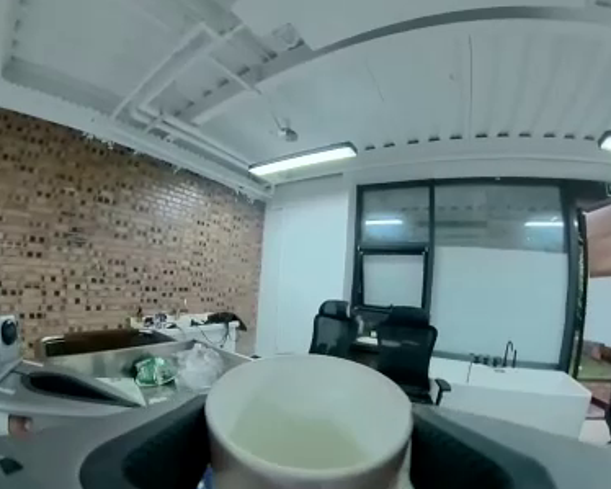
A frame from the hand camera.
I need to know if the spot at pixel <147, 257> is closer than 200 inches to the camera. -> Yes.
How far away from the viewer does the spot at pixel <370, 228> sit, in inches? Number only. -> 125.1
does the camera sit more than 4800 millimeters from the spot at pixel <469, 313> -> No.
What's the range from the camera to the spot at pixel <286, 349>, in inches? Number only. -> 123.3
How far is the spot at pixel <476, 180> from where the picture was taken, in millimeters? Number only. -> 2548
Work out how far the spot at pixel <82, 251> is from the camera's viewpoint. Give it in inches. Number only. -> 67.2
